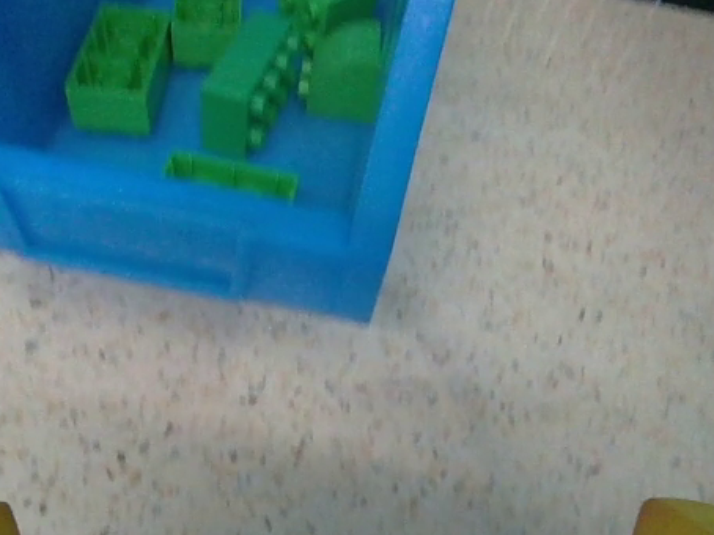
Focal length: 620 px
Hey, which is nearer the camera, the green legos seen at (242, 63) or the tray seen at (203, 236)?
the tray
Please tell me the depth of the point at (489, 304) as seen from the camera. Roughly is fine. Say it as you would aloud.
two hundred thirty-six millimetres
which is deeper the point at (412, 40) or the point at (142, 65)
the point at (142, 65)
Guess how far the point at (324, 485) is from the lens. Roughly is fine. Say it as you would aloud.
one hundred eighty millimetres
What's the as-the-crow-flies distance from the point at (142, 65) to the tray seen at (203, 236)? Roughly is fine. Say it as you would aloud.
one hundred thirty-six millimetres
